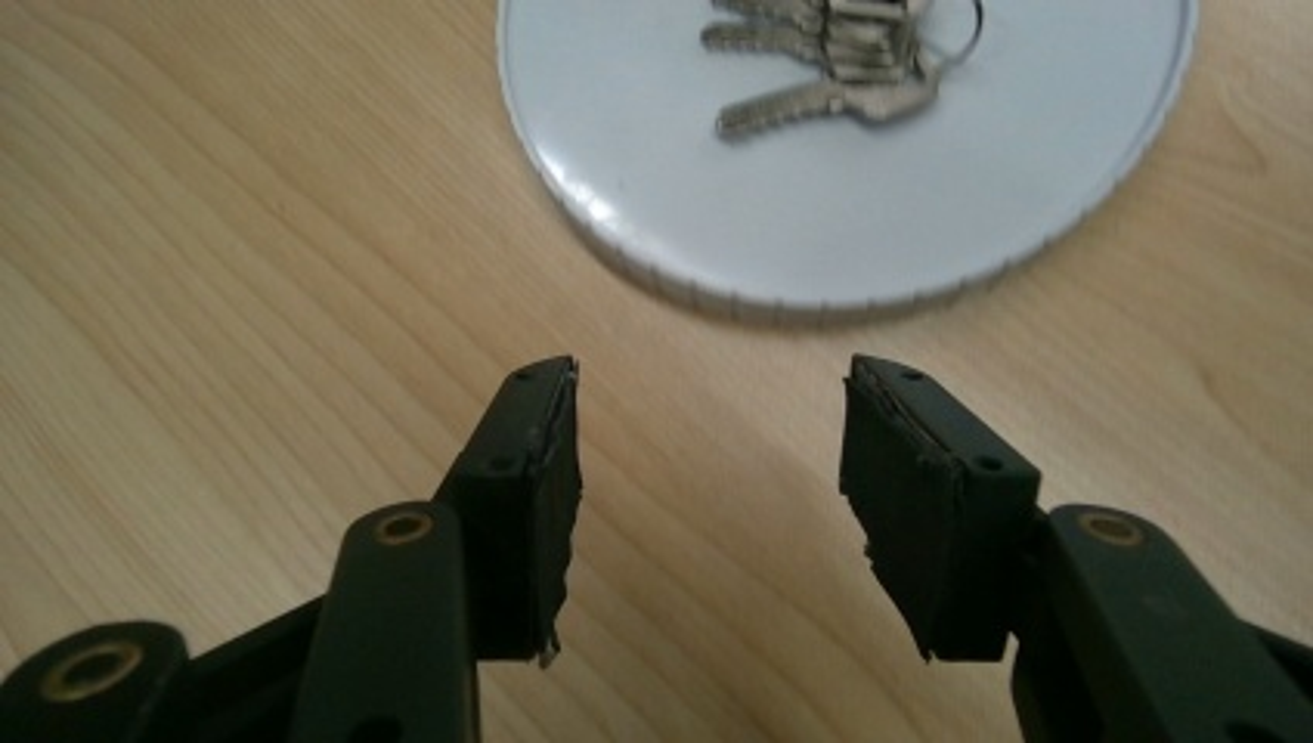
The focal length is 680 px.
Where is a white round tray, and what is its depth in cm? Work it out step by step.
Location: (868, 202)
Edge pixels: (527, 157), (1138, 157)
Apparent span = 1138 - 527 = 611 px
Physical span: about 14.0 cm
Depth = focal length * physical span / apparent span = 680 * 14.0 / 611 = 15.6 cm
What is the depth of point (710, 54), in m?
0.171
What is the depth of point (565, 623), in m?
0.158
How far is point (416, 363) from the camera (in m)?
0.178
